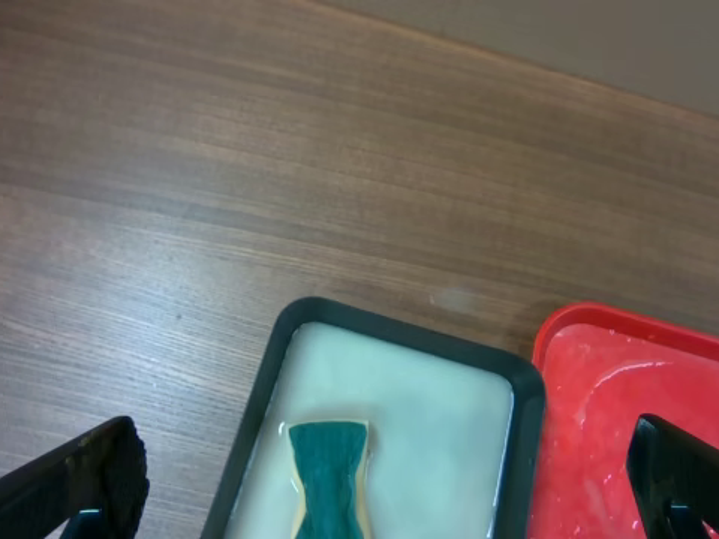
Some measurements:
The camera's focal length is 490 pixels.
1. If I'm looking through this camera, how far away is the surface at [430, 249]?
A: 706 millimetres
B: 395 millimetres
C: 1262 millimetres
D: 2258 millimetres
B
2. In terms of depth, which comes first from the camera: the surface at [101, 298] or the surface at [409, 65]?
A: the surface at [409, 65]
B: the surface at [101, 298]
B
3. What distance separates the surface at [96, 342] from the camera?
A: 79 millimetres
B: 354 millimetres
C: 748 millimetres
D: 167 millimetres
B
